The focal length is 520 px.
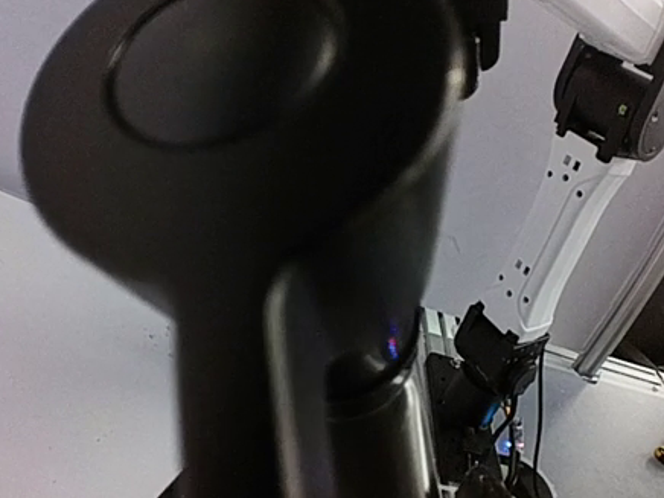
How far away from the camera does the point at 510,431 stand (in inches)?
21.04

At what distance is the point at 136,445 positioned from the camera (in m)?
0.406

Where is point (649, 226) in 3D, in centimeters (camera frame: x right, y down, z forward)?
(44.9, -2.8, 64.1)

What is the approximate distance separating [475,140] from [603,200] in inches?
9.69

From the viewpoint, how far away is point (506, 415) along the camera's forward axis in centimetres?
55.5

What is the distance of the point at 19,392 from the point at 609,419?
2.417 feet

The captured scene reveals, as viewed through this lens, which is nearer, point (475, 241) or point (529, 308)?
point (529, 308)

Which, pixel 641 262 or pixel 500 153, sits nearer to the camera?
pixel 500 153

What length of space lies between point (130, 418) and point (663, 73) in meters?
0.518

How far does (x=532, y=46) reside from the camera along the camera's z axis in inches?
21.83

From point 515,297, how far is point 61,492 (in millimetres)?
420

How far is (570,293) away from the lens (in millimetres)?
701

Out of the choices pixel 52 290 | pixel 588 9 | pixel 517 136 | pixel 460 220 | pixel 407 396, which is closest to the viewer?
pixel 407 396

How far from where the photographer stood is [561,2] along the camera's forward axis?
25.5 cm

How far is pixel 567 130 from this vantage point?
1.269 ft

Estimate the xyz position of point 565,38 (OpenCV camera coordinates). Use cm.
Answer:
(28.2, -25.1, 54.6)

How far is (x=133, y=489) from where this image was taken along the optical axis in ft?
1.208
